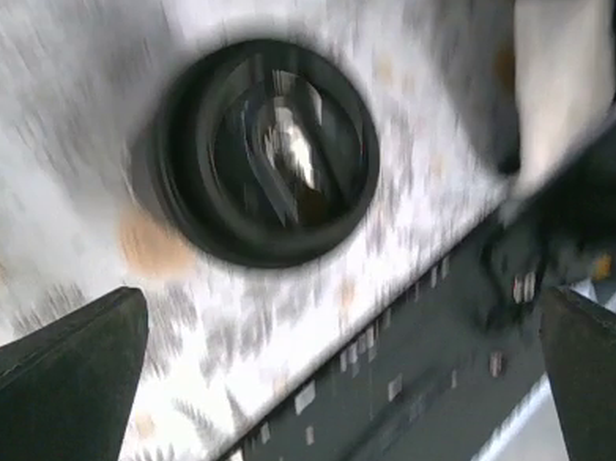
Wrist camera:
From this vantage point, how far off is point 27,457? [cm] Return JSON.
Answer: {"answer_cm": 9.8}
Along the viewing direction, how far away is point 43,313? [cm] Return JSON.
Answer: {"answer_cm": 31.5}
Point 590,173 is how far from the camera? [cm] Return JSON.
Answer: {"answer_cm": 44.5}
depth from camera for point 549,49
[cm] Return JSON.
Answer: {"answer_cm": 35.6}
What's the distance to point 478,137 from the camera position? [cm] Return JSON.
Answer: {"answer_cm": 43.4}
